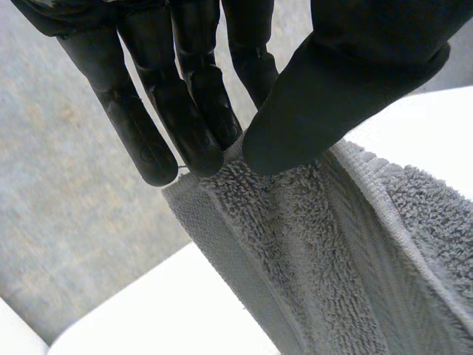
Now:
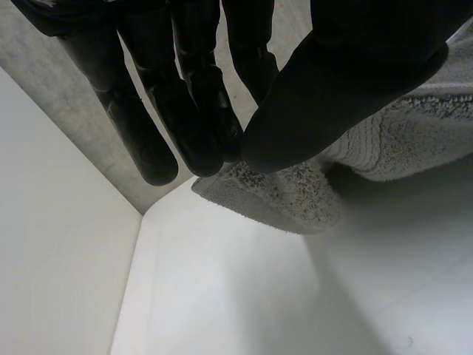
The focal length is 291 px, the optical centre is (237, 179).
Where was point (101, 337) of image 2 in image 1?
out of view
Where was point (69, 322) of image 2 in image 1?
out of view
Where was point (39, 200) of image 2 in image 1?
out of view
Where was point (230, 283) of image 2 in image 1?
out of view
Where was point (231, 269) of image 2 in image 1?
out of view
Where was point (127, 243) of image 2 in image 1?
out of view
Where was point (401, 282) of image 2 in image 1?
out of view
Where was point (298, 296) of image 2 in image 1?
out of view
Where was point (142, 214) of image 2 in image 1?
[49, 345]
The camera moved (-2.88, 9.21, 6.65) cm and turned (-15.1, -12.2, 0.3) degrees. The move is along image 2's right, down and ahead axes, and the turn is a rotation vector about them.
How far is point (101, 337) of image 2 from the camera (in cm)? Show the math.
Same point in image 1: out of view, so can't triangulate
Depth ≈ 37.4 cm
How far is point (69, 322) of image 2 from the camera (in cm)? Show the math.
Same point in image 1: out of view, so can't triangulate
Depth ≈ 34.8 cm
